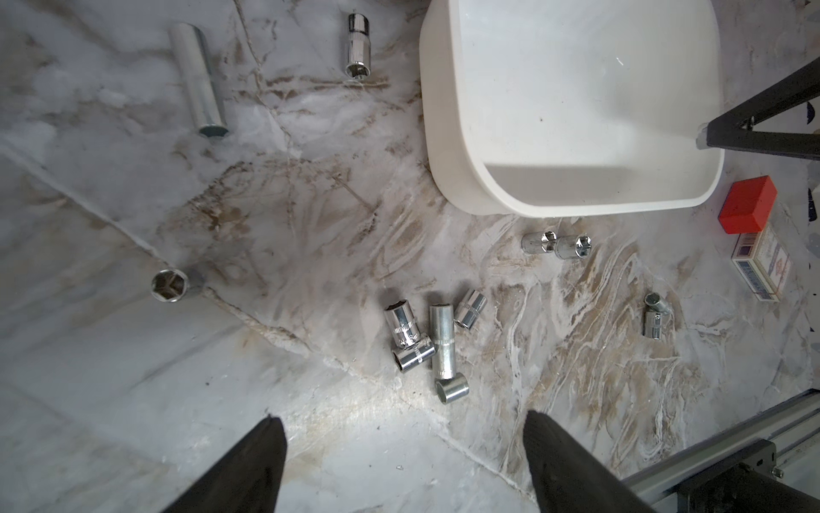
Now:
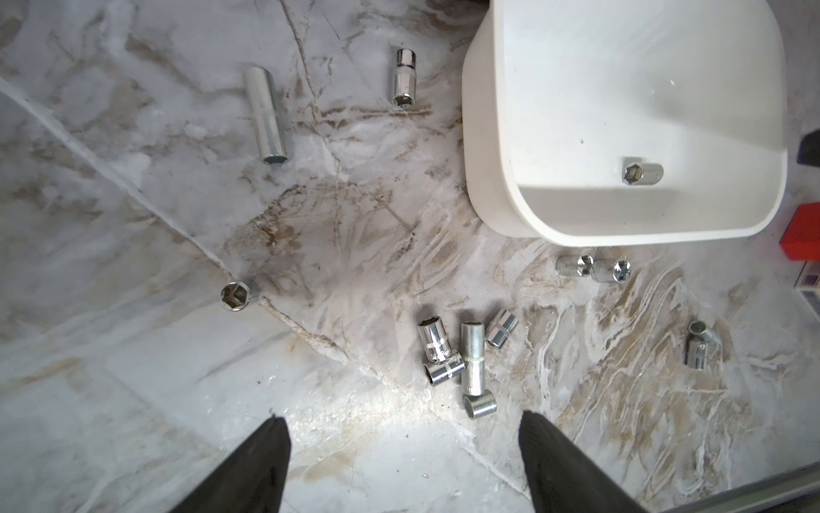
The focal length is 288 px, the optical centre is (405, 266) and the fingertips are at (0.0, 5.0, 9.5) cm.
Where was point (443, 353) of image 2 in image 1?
[411, 337]
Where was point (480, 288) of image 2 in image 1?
[448, 269]
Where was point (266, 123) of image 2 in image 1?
[199, 89]
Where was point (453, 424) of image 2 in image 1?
[426, 411]
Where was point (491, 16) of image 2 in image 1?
out of view
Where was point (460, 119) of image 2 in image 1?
[419, 93]
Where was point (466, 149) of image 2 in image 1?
[427, 125]
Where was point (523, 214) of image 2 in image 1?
[489, 188]
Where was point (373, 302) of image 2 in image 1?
[335, 289]
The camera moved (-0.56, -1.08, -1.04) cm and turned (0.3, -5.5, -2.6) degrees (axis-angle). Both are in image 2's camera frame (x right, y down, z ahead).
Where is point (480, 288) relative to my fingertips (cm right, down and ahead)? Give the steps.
Match in image 1: (448, 269)
Lens distortion: small, but non-square pixels can throw off triangulation
Depth by eye ≈ 22.1 cm
Right of the camera = (x − centre x) × depth / focal length = (480 − 405) × 22.1 / 288 = 5.8 cm
Down from the camera = (y − centre y) × depth / focal length = (288 − 266) × 22.1 / 288 = 1.7 cm
Offset = (right, down, depth) − fingertips = (5.8, 1.7, 22.1) − (0.0, 5.0, 9.5) = (5.8, -3.3, 12.6) cm
Between the fingers? no
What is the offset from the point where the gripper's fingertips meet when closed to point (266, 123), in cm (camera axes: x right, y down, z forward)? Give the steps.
Match in image 1: (199, 89)
Lens distortion: small
Corrected for the turn = (199, 89) rotated by (-0.3, 5.5, 2.6) degrees = (246, 93)
Disparity in y = 93 − 123 = -30 px
Pixels from centre = 93 − 266 = -173 px
Depth = (focal length × move down − pixels from centre × move ahead) / disparity = (288 × (-1.08) − (-173) × (-1.04)) / (-30) = (-311.04 − 179.92) / (-30) = -490.96 / (-30) = 16.4 cm
Right of the camera ≈ -7.9 cm
Down from the camera ≈ -7.6 cm
Offset = (right, down, depth) − fingertips = (-7.9, -7.6, 16.4) − (0.0, 5.0, 9.5) = (-7.9, -12.6, 6.9) cm
Between the fingers? no
